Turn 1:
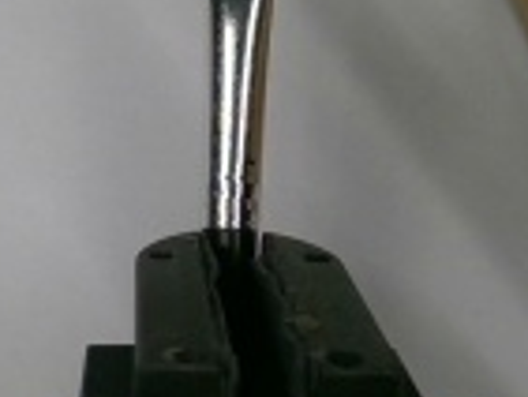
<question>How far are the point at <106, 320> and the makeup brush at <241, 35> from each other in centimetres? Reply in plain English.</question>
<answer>Roughly 6.6 cm.</answer>
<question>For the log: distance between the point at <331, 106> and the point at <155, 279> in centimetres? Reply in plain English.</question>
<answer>They're about 7.0 cm apart.</answer>
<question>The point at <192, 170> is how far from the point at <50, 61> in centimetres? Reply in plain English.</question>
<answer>roughly 3.4 cm</answer>
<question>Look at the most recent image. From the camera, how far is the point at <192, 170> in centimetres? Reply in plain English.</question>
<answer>Its depth is about 14.6 cm.</answer>
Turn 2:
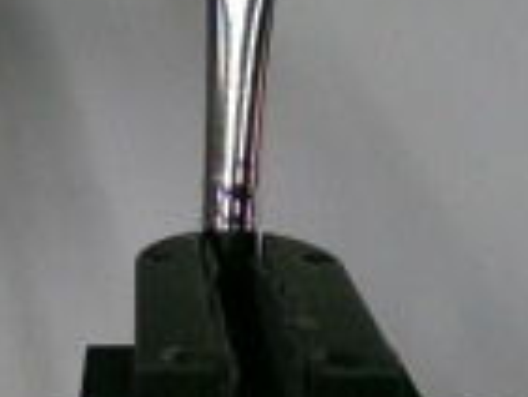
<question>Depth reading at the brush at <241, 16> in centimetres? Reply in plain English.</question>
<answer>Maybe 9.0 cm.</answer>
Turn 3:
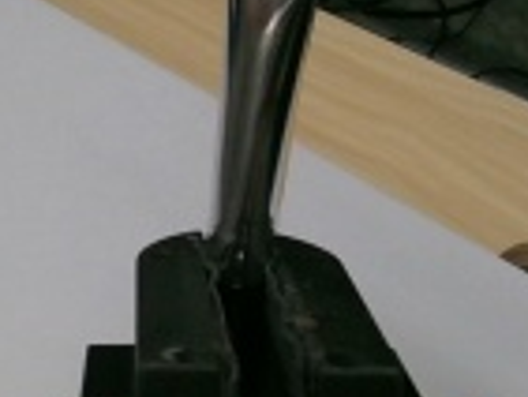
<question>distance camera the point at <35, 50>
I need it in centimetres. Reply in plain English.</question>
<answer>About 39.8 cm from the camera.</answer>
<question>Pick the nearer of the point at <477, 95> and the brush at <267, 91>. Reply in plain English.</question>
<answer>The brush at <267, 91>, by the look of it.</answer>
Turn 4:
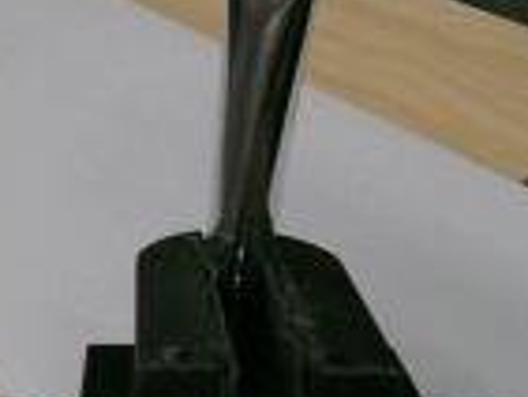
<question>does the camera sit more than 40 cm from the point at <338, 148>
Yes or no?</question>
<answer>No</answer>
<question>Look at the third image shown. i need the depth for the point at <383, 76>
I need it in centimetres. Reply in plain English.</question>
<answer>About 41.3 cm from the camera.</answer>
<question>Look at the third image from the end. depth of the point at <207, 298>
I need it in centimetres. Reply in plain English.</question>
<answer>It's about 8.8 cm away.</answer>
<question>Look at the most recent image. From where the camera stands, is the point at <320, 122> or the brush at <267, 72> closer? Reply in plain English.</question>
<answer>The brush at <267, 72> is closer.</answer>
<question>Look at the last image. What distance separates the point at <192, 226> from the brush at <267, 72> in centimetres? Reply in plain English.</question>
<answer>Straight line: 19.7 cm.</answer>
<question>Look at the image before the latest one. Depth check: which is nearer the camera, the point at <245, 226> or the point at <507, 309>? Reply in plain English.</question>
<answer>The point at <245, 226> is nearer.</answer>
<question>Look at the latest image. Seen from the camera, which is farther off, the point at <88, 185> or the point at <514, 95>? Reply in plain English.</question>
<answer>The point at <514, 95> lies farther out.</answer>
